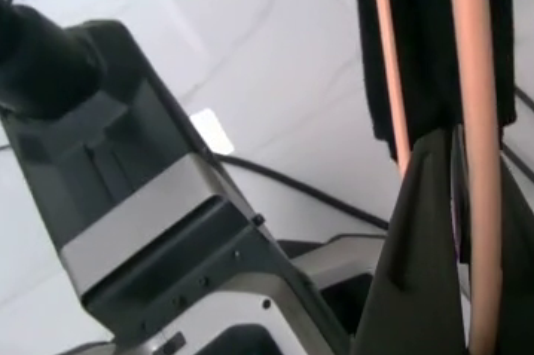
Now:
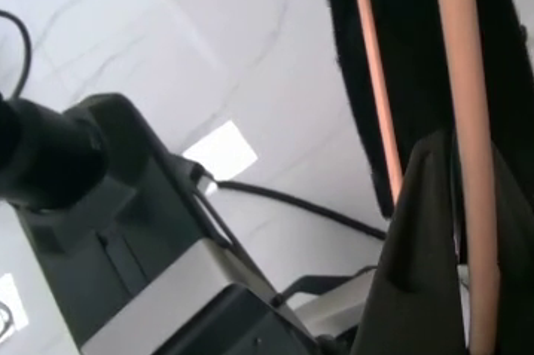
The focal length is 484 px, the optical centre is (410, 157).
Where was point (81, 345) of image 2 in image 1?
[61, 246]
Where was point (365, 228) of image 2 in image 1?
[339, 204]
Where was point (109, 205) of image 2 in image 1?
[99, 119]
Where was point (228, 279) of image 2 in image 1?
[212, 191]
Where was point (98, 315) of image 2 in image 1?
[81, 219]
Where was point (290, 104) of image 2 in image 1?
[275, 81]
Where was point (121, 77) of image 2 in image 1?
hidden
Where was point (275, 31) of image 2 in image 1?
[266, 10]
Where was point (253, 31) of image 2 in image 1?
[244, 8]
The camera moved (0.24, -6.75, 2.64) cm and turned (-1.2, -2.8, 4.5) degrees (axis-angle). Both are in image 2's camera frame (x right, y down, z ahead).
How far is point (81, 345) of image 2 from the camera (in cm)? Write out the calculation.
Match in image 1: (61, 246)
Lens distortion: small
Corrected for the turn = (61, 246) rotated by (1.2, 2.8, -4.5) degrees = (104, 258)
Parallax in y = 258 - 345 = -87 px
Pixels from centre = 258 - 157 = 101 px
Depth = (focal length × move down - pixels from centre × move ahead) / parallax = (484 × (-6.75) - 101 × 2.64) / (-87) = (-3267 - 266.64) / (-87) = -3533.64 / (-87) = 40.6 cm
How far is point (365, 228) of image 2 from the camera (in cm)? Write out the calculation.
Match in image 1: (339, 204)
Lens distortion: small
Corrected for the turn = (339, 204) rotated by (1.2, 2.8, -4.5) degrees = (367, 198)
Parallax in y = 198 - 228 = -30 px
Pixels from centre = 198 - 157 = 41 px
Depth = (focal length × move down - pixels from centre × move ahead) / parallax = (484 × (-6.75) - 41 × 2.64) / (-30) = (-3267 - 108.24) / (-30) = -3375.24 / (-30) = 112.5 cm
